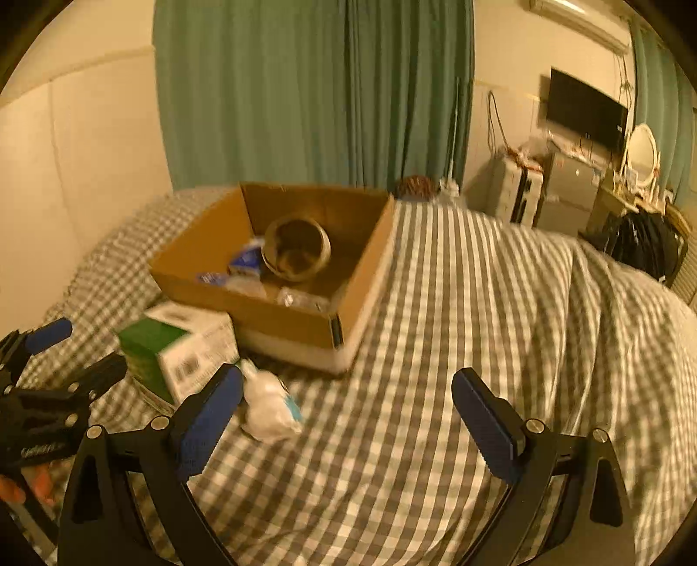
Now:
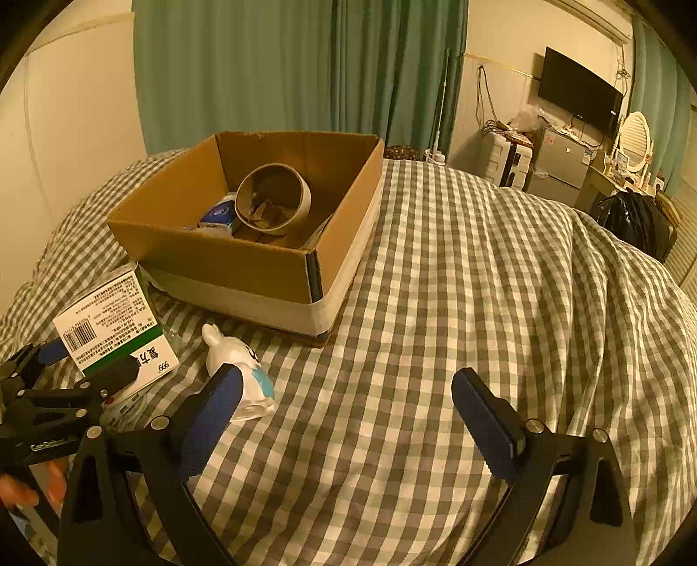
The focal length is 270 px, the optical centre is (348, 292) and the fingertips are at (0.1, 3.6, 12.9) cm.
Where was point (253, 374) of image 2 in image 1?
[285, 402]
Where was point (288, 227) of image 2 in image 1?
[310, 275]
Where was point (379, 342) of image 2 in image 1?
[389, 376]
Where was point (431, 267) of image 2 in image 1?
[436, 310]
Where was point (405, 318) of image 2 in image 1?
[412, 356]
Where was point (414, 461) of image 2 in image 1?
[414, 474]
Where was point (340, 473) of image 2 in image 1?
[353, 483]
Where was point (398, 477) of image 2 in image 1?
[400, 487]
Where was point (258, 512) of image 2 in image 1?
[283, 514]
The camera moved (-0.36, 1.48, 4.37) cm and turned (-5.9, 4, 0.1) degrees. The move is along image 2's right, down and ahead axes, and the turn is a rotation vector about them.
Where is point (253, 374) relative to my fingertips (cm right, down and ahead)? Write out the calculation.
Match in image 1: (285, 402)
Lens distortion: small
Corrected for the turn = (285, 402) rotated by (5.9, -4, -0.1) degrees = (268, 373)
Disparity in x = 268 - 253 = 15 px
Pixels from centre = 268 - 348 = -80 px
Depth = (focal length * move right - pixels from centre * move ahead) / disparity = (270 * (-0.36) - (-80) * 4.37) / 15 = (-97.2 - (-349.6)) / 15 = 252.4 / 15 = 16.8 cm
Right of the camera: about -6.4 cm
Down from the camera: about 5.5 cm
From the fingertips = (right, down, depth) - fingertips = (-6.4, 5.5, 16.8) - (0.1, 3.6, 12.9) = (-6.5, 1.9, 3.9) cm
Between the fingers? no
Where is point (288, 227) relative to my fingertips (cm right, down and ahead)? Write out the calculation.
Match in image 1: (310, 275)
Lens distortion: too large to triangulate
Depth: about 27.8 cm
Right of the camera: about -6.4 cm
Down from the camera: about -6.9 cm
From the fingertips = (right, down, depth) - fingertips = (-6.4, -6.9, 27.8) - (0.1, 3.6, 12.9) = (-6.5, -10.5, 14.9) cm
Between the fingers? no
